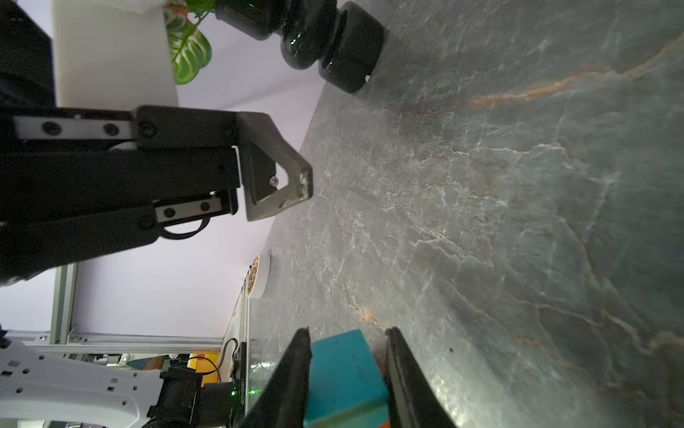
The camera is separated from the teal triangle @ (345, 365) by 9.5cm.
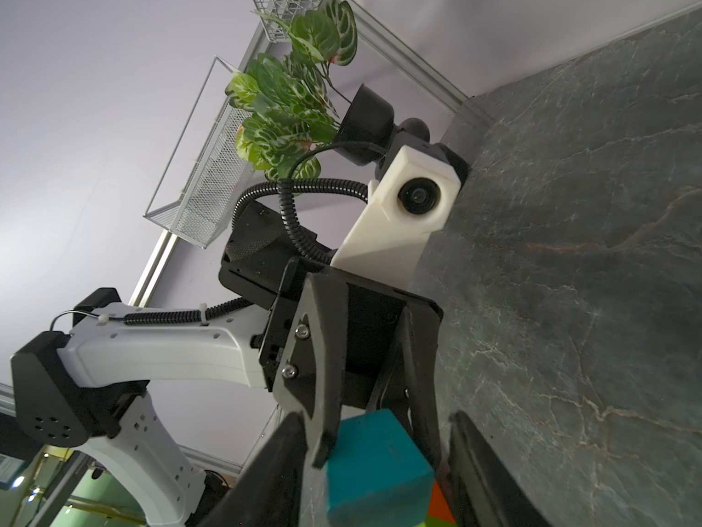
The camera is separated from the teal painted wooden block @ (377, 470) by 9.4cm.
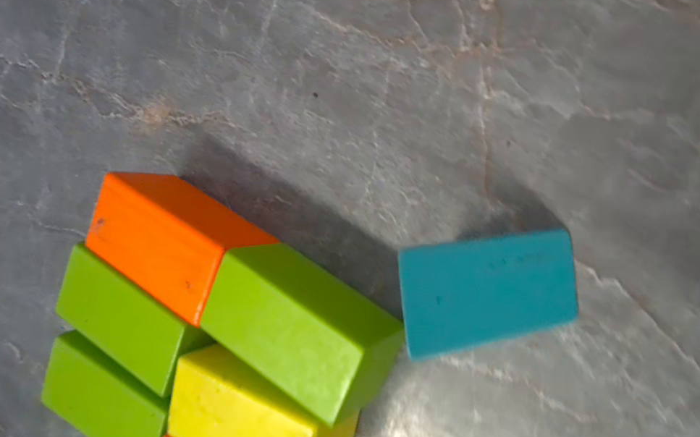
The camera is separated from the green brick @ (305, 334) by 16.4cm.
